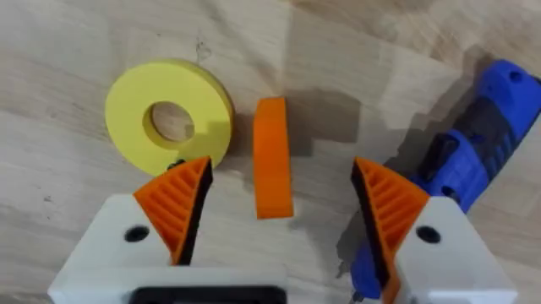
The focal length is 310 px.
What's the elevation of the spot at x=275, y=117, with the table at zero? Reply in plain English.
It's 42 mm up.
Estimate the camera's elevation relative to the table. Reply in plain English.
The camera is at 220 mm.
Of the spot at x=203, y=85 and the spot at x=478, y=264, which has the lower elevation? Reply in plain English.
It's the spot at x=203, y=85.
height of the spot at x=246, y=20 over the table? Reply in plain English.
It's 0 mm up.
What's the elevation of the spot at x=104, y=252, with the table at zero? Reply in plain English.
Its height is 137 mm.
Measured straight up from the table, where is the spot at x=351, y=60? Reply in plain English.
It's 0 mm up.
